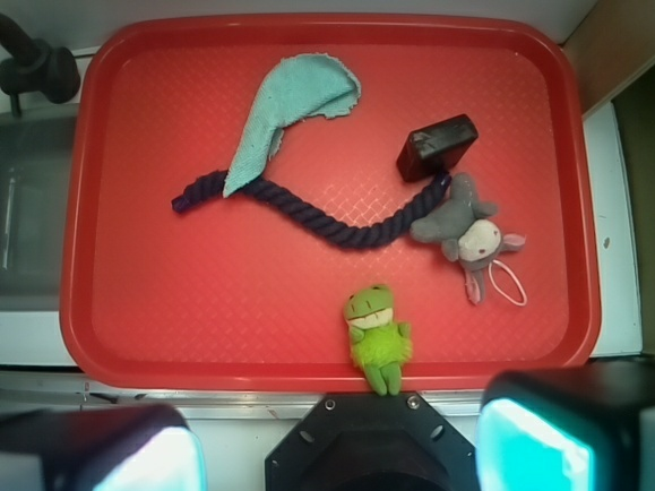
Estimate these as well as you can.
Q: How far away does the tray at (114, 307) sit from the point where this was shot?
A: approximately 28.7 cm
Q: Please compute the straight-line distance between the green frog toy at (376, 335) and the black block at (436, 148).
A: approximately 13.5 cm
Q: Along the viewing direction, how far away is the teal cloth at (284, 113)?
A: approximately 28.8 cm
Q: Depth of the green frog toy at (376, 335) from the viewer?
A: approximately 25.5 cm
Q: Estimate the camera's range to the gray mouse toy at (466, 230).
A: approximately 26.5 cm
